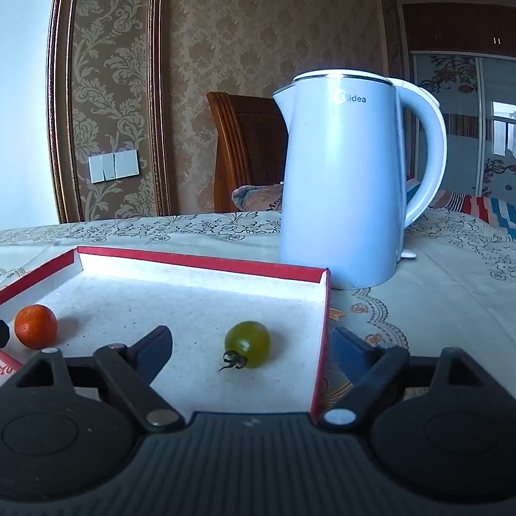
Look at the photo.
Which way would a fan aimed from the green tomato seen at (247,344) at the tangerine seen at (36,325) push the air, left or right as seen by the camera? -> left
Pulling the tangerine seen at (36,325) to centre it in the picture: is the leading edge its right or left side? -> right
